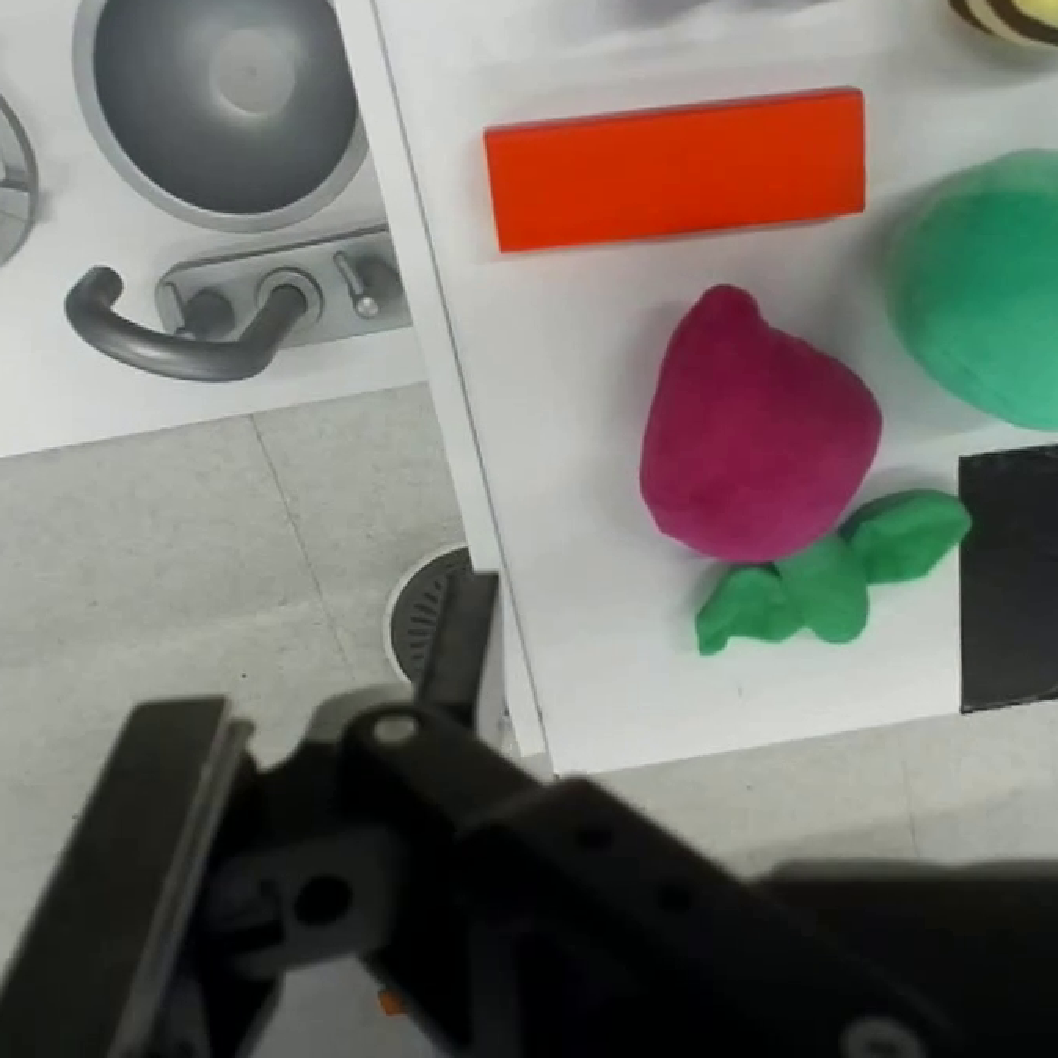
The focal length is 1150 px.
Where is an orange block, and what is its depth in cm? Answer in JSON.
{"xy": [675, 170], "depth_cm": 28.0}
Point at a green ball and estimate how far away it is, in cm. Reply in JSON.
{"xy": [1044, 289], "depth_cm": 25.2}
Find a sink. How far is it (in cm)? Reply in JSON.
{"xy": [212, 102], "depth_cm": 66.0}
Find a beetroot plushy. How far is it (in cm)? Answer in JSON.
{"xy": [758, 438], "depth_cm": 27.9}
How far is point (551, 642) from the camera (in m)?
0.340
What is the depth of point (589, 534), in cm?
32.9
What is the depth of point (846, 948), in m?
0.081
